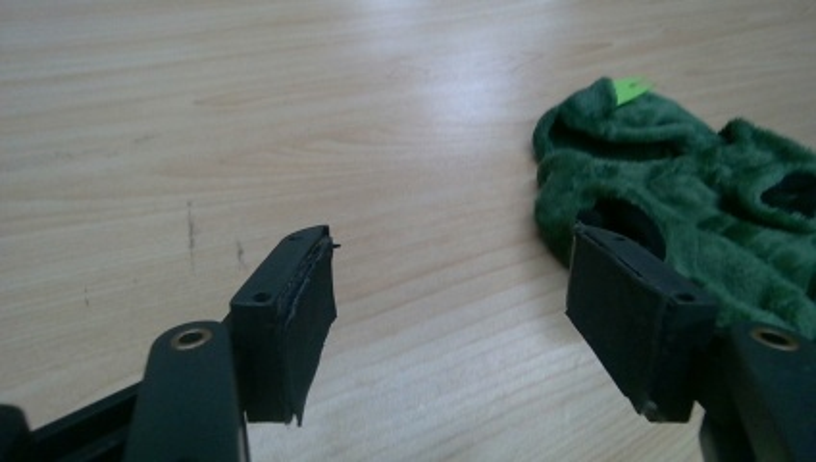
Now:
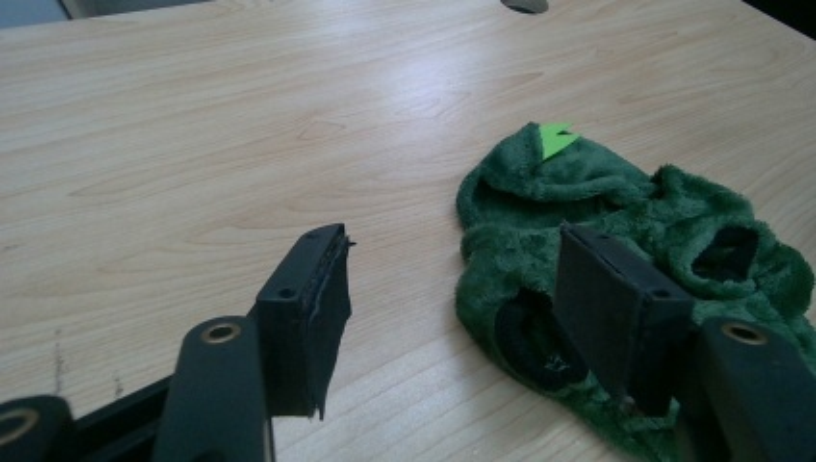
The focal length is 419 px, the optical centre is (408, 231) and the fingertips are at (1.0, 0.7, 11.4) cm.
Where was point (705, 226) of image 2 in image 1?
[774, 169]
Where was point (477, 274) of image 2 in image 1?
[554, 190]
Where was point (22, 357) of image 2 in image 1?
[162, 218]
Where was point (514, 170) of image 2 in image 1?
[588, 114]
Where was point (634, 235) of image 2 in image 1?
[701, 175]
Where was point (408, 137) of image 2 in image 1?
[487, 85]
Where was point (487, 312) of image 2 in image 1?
[566, 217]
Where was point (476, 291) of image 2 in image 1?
[554, 202]
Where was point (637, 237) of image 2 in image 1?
[705, 177]
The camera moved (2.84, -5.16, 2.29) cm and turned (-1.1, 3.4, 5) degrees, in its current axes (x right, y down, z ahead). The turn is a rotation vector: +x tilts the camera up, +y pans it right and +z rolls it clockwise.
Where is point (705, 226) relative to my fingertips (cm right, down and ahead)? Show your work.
Match in image 1: (774, 169)
Lens distortion: small
Corrected for the turn = (774, 169) rotated by (1.1, -3.4, -5) degrees = (727, 135)
Disparity in y = 135 − 226 = -91 px
Pixels from centre = 135 − 231 = -96 px
Depth = (focal length × move down − pixels from centre × move ahead) / disparity = (419 × (-5.16) − (-96) × 2.29) / (-91) = (-2162.04 − (-219.84)) / (-91) = -1942.2 / (-91) = 21.3 cm
Right of the camera ≈ 15.3 cm
Down from the camera ≈ -0.3 cm
From the fingertips = (right, down, depth) − fingertips = (15.3, -0.3, 21.3) − (1.0, 0.7, 11.4) = (14.3, -1.0, 9.9) cm
Is that point where the fingertips would close? no
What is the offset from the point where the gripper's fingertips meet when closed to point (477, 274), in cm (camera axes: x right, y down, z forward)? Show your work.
Match in image 1: (554, 190)
Lens distortion: small
Corrected for the turn = (554, 190) rotated by (1.1, -3.4, -5) degrees = (523, 171)
Disparity in y = 171 − 274 = -103 px
Pixels from centre = 171 − 231 = -60 px
Depth = (focal length × move down − pixels from centre × move ahead) / disparity = (419 × (-5.16) − (-60) × 2.29) / (-103) = (-2162.04 − (-137.4)) / (-103) = -2024.64 / (-103) = 19.7 cm
Right of the camera = (x − centre x) × depth / focal length = (477 − 408) × 19.7 / 419 = 3.2 cm
Down from the camera = (y − centre y) × depth / focal length = (274 − 231) × 19.7 / 419 = 2.0 cm
From the fingertips = (right, down, depth) − fingertips = (3.2, 2.0, 19.7) − (1.0, 0.7, 11.4) = (2.2, 1.3, 8.3) cm
Is that point where the fingertips would close? no
